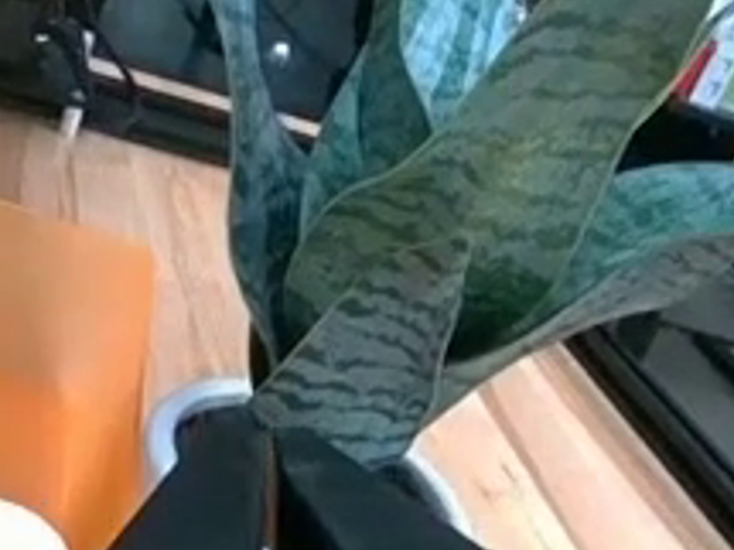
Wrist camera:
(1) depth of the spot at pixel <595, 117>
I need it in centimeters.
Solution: about 22.4 centimeters
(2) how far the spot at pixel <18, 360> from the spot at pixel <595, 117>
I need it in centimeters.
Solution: about 27.2 centimeters
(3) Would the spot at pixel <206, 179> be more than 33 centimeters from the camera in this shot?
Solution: yes
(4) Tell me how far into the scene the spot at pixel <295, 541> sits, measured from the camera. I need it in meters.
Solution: about 0.085 meters
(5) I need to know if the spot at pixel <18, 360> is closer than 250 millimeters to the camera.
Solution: no
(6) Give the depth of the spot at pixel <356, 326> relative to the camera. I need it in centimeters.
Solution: about 25.9 centimeters
